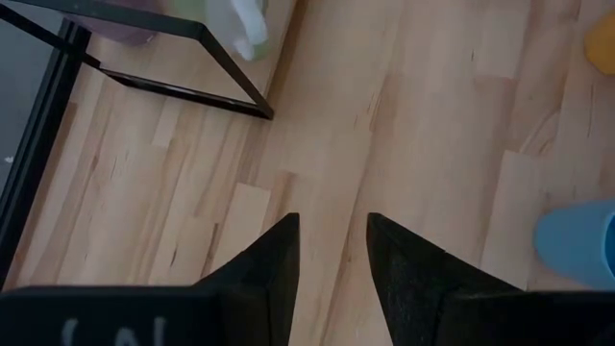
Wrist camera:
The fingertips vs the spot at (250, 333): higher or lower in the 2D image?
higher
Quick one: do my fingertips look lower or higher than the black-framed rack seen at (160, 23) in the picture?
lower
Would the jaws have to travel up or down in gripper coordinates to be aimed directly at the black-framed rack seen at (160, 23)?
up
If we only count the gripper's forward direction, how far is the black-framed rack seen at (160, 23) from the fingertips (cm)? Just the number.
11.1
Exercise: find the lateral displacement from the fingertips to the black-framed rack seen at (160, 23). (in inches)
4.0 to the left
